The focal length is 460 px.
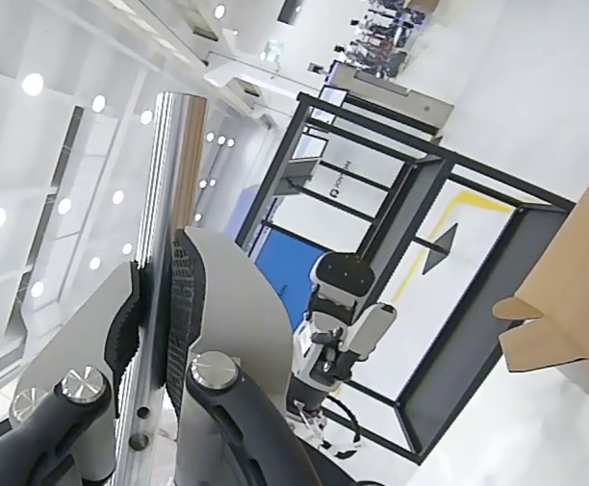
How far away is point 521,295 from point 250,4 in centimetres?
603.8

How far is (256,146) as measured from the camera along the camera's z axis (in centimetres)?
633.0

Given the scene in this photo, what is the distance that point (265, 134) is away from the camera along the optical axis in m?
6.344

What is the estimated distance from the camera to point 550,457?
18.15 inches

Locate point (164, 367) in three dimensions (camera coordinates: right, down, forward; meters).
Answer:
(-0.035, 0.034, 0.119)

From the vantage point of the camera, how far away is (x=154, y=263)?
115 mm

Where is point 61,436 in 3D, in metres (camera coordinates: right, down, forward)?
(-0.039, 0.033, 0.071)

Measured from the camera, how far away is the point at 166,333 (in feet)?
0.383

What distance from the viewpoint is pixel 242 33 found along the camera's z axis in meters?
5.890

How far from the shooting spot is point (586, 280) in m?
0.489

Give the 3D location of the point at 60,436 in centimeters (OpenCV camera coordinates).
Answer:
(-3.9, 3.3, 7.0)

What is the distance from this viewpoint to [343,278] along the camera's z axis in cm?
49.0

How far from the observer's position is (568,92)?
2.589 metres
